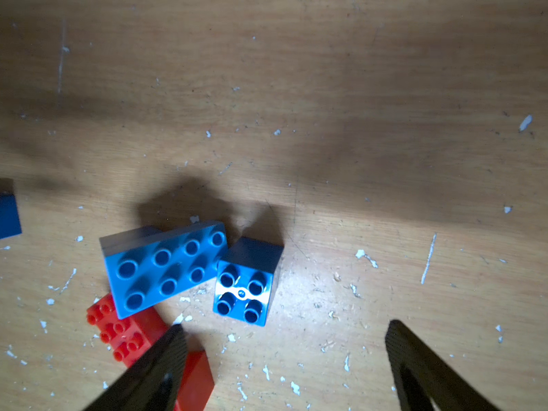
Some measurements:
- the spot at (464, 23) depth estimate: 0.12 meters
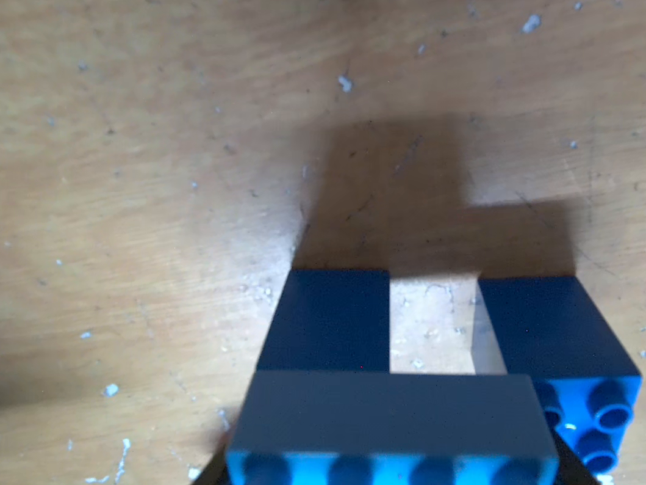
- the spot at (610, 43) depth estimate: 0.09 meters
